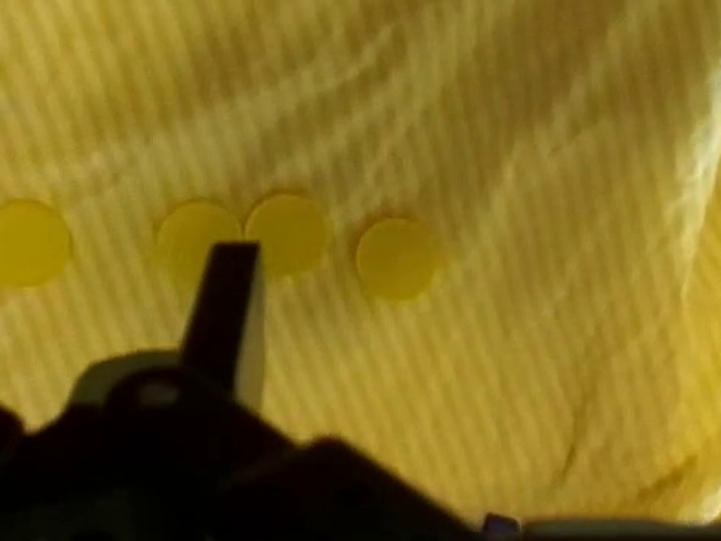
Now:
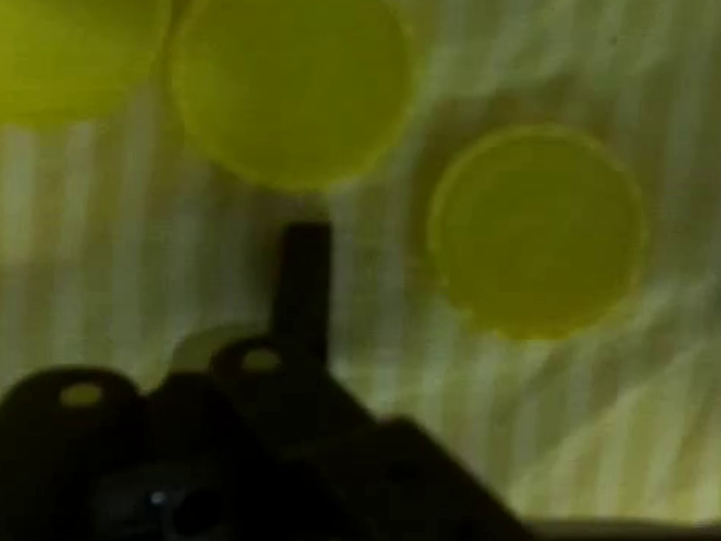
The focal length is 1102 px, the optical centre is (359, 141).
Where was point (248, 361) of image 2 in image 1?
on the gripper
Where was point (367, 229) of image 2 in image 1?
[338, 277]
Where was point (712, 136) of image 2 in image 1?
[447, 202]
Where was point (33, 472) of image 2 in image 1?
on the gripper
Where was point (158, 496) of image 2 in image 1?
on the gripper
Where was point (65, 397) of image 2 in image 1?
on the gripper
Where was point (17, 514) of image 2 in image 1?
on the gripper
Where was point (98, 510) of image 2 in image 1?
on the gripper
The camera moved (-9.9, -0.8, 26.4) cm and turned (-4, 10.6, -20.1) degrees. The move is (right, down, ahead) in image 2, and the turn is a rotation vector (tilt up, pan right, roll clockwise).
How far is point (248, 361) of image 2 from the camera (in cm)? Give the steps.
Match in image 1: it moves with the camera, so can't triangulate
Depth by eye ≈ 12.1 cm
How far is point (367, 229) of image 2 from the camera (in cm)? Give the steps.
Match in image 1: (338, 277)
Lens distortion: small
Without the rotation = (338, 277) rotated by (4, -10.6, 20.1) degrees = (102, 151)
Shift in x = 102 - 367 = -265 px
Pixels from centre = 102 - 359 = -257 px
Depth = (focal length * move right - pixels from centre * move ahead) / shift = (1102 * (-9.9) - (-257) * 26.4) / (-265) = (-10909.8 - (-6784.8)) / (-265) = -4125 / (-265) = 15.6 cm
